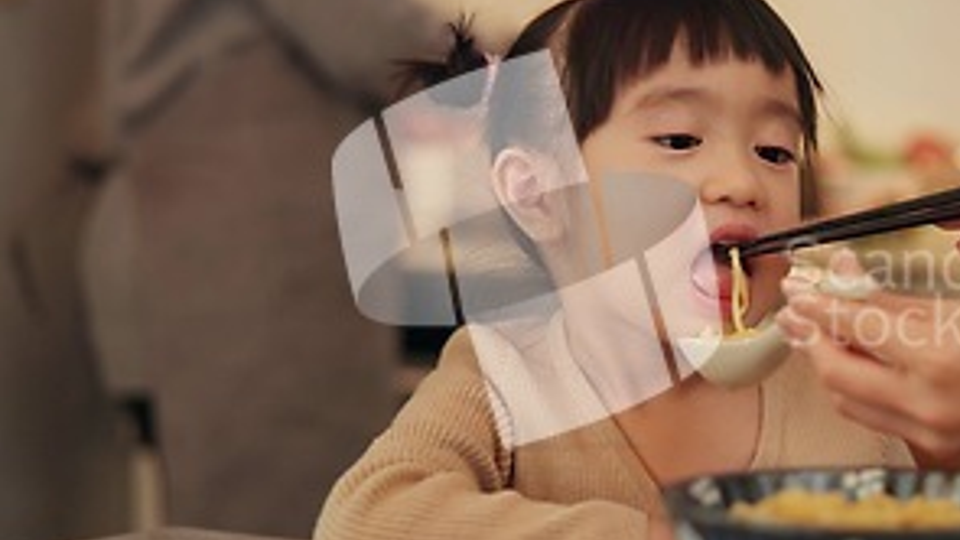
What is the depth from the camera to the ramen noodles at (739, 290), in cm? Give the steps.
Edges: (737, 247), (740, 335)
Real size across the line of sight ≈ 5.4 cm
Size in the image = √((740 − 737)² + (335 − 247)²) = 88 px
Focal length ≈ 2040 px
Depth = focal length × real size ÷ size in the image = 2040 × 5.4 ÷ 88 = 125.2 cm
